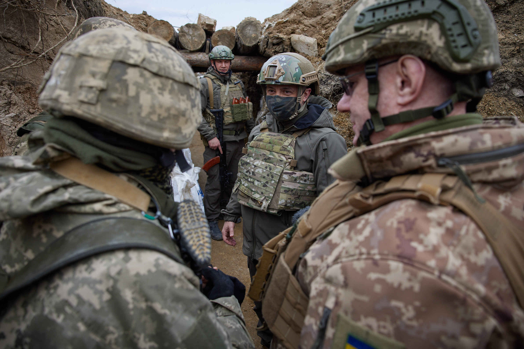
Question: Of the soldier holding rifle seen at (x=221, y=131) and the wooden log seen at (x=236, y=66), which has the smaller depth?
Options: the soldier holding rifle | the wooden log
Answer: the soldier holding rifle

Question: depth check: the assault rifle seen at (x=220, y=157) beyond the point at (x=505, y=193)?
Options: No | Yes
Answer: Yes

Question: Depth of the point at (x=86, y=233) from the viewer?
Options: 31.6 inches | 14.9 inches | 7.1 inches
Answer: 31.6 inches

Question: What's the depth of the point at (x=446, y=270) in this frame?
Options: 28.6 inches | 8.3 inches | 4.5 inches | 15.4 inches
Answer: 28.6 inches

